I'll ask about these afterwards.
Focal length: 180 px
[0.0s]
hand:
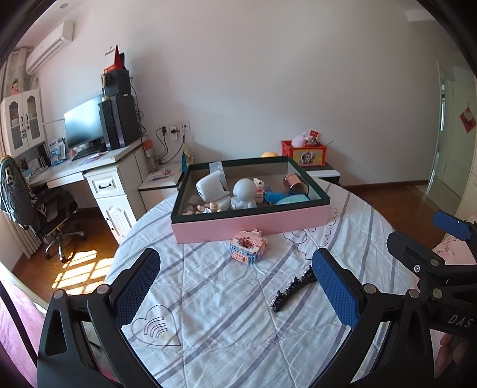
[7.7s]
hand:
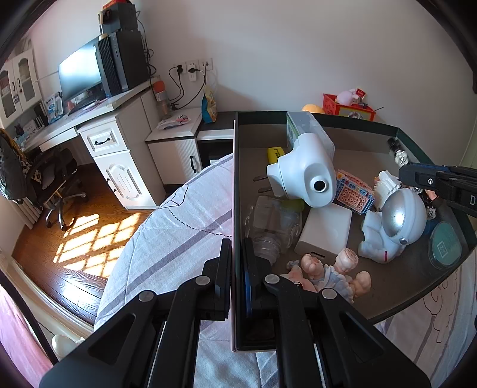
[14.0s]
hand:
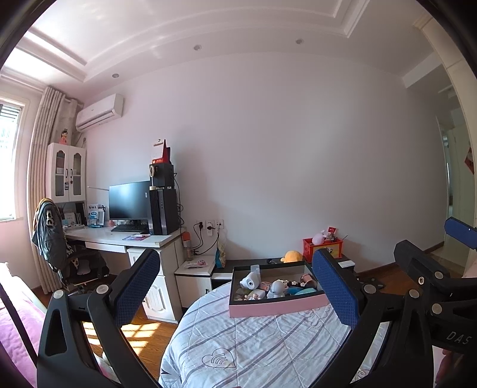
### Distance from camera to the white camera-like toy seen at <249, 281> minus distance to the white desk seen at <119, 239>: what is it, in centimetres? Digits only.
-73.1

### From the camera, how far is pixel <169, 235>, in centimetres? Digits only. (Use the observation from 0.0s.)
33.1

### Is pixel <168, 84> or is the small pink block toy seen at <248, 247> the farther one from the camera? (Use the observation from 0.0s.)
pixel <168, 84>

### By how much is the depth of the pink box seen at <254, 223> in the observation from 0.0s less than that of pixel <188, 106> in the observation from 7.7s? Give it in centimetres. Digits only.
81.2

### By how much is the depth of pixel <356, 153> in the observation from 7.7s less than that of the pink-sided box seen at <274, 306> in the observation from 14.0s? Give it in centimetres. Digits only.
18.3

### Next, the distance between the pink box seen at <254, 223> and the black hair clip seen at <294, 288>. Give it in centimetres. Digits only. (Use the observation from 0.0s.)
12.8

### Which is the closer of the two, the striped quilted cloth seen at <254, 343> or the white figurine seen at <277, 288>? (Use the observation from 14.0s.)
striped quilted cloth

